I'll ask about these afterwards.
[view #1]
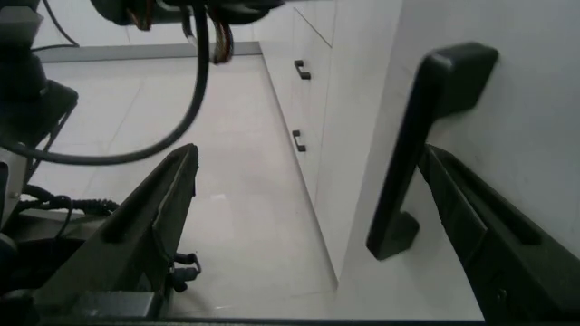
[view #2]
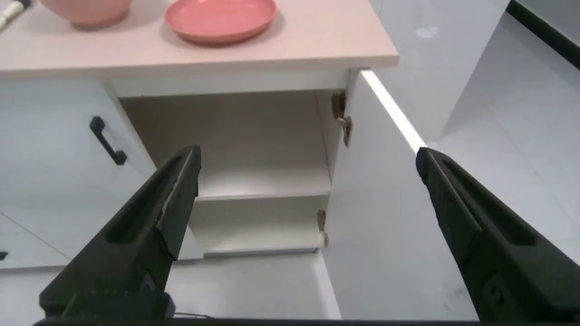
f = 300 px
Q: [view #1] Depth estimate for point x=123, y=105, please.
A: around 1.526 m
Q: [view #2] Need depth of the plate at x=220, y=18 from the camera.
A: around 0.474 m
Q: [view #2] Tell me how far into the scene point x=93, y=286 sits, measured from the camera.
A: around 0.064 m
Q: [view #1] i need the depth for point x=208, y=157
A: around 1.162 m
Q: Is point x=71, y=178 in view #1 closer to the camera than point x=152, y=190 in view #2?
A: nope
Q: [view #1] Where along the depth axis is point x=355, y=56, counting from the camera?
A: around 0.493 m
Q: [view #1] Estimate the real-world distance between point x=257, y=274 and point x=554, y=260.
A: around 0.767 m
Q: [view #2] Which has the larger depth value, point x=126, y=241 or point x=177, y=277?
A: point x=177, y=277
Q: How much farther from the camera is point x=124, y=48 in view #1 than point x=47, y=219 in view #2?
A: 1.190 m
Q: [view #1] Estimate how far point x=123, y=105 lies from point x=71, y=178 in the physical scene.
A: around 0.538 m
